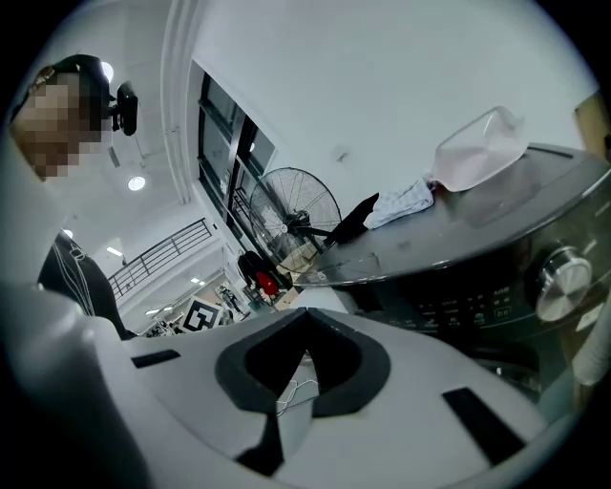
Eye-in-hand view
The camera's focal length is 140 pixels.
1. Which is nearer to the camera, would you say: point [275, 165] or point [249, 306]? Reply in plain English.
Point [275, 165], it seems.
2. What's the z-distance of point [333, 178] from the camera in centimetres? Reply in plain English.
Estimated at 97 centimetres.
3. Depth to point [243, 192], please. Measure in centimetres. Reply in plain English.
That's 275 centimetres.
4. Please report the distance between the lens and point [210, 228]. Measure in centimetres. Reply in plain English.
The camera is 475 centimetres from point [210, 228].
